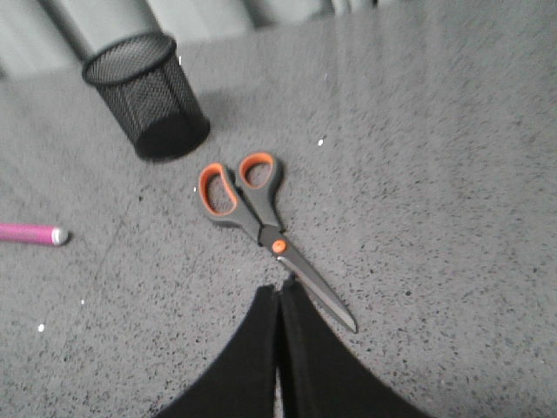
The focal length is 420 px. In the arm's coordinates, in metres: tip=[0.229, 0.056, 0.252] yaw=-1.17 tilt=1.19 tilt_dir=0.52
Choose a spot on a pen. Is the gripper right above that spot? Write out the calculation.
Pen: at (20, 232)
Where the gripper would land: below the image
Offset right in the image ≈ -0.273 m
Offset up in the image ≈ 0.201 m
Image right, in the arm's axes = (cos(yaw), sin(yaw)) = (cos(-1.17), sin(-1.17)) = (0.390, -0.921)
Image up, in the arm's axes = (-sin(yaw), cos(yaw)) = (0.921, 0.390)
Move = offset right * image right + offset up * image up = -0.273 * (0.390, -0.921) + 0.201 * (0.921, 0.390) = (0.079, 0.330) m
New position = tip + move = (0.229, 0.056) + (0.079, 0.330) = (0.308, 0.386) m
Length of the move = sqrt(0.079^2 + 0.330^2) = 0.339 m
Lined up (within 0.02 m)? 0.339 >= 0.02, so no
